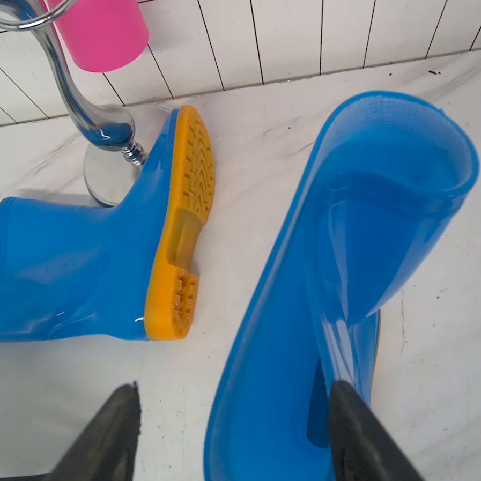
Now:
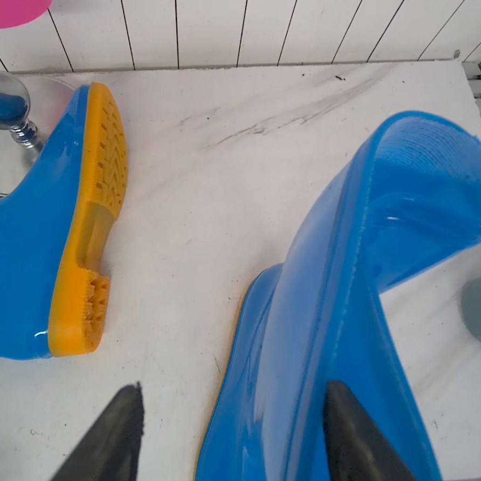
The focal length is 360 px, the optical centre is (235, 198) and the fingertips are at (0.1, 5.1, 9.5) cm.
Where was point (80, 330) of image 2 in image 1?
[169, 318]
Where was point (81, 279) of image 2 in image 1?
[170, 274]
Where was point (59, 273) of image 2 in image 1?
[153, 269]
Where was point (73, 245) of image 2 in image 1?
[165, 245]
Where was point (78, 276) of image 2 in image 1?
[168, 271]
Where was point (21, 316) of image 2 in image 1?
[124, 304]
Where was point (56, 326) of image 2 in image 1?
[150, 314]
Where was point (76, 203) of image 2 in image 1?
[167, 209]
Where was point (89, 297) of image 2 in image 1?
[177, 290]
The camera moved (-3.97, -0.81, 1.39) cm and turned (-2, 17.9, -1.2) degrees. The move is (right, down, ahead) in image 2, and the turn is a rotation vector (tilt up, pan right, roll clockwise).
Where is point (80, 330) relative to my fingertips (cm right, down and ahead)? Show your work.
In image 1: (169, 318)
Lens distortion: small
With the camera's turn undone = (169, 318) rotated by (2, -17.9, 1.2) degrees = (40, 314)
Shift in x = 40 - 80 = -40 px
Pixels from centre = 40 - 235 = -195 px
Depth = (focal length · move right - pixels from centre · move ahead) / shift = (360 · (-3.97) - (-195) · 1.39) / (-40) = (-1429.2 - (-271.05)) / (-40) = -1158.15 / (-40) = 29.0 cm
Right of the camera ≈ -12.5 cm
Down from the camera ≈ 9.9 cm
Offset = (right, down, depth) - fingertips = (-12.5, 9.9, 29.0) - (0.1, 5.1, 9.5) = (-12.6, 4.8, 19.5) cm
Between the fingers? no
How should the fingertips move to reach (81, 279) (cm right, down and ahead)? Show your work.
In image 1: (170, 274)
Lens distortion: small
With the camera's turn undone = (170, 274) rotated by (2, -17.9, 1.2) degrees = (42, 266)
Shift in x = 42 - 81 = -39 px
Pixels from centre = 42 - 235 = -193 px
Depth = (focal length · move right - pixels from centre · move ahead) / shift = (360 · (-3.97) - (-193) · 1.39) / (-39) = (-1429.2 - (-268.27)) / (-39) = -1160.93 / (-39) = 29.8 cm
Right of the camera ≈ -12.6 cm
Down from the camera ≈ 6.2 cm
Offset = (right, down, depth) - fingertips = (-12.6, 6.2, 29.8) - (0.1, 5.1, 9.5) = (-12.7, 1.1, 20.3) cm
Between the fingers? no
